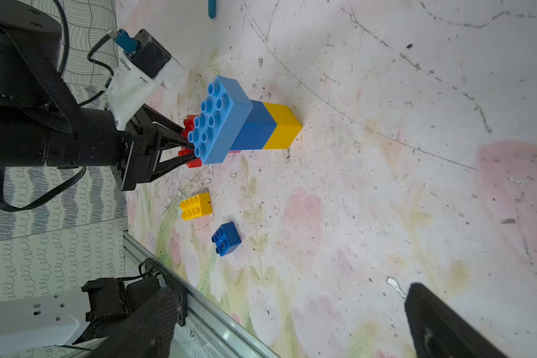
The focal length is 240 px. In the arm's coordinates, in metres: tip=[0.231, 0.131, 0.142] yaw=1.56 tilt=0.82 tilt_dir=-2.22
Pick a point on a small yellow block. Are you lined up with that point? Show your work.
Small yellow block: at (287, 129)
Spot straight below the gripper: (396, 229)
Offset right in the picture: about -0.099 m
Offset up in the picture: about 0.080 m
Picture right, in the arm's axes = (cos(yaw), sin(yaw)) = (cos(1.56), sin(1.56)) = (0.011, 1.000)
Picture up, in the arm's axes = (-sin(yaw), cos(yaw)) = (-1.000, 0.011)
Move = offset right * picture right + offset up * picture up = -0.099 * (0.011, 1.000) + 0.080 * (-1.000, 0.011) = (-0.081, -0.098) m
Target = tip + move = (0.231, 0.131) + (-0.081, -0.098) = (0.150, 0.033) m
Distance to move = sqrt((-0.081)^2 + (-0.098)^2) = 0.127 m
Lined up (within 0.02 m)? 0.127 >= 0.02, so no
